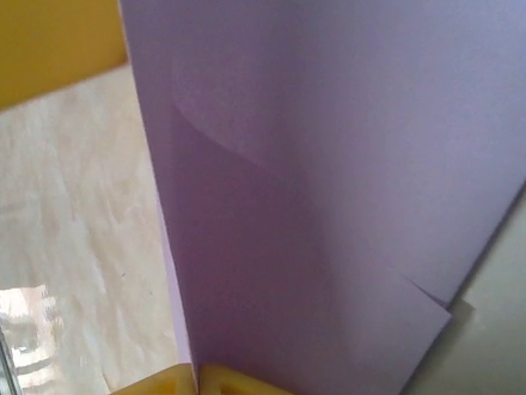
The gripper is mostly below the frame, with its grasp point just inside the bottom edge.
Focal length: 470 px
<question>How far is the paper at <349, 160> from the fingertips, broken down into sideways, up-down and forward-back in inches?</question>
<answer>That's 1.0 in right, 1.9 in up and 0.1 in forward.</answer>
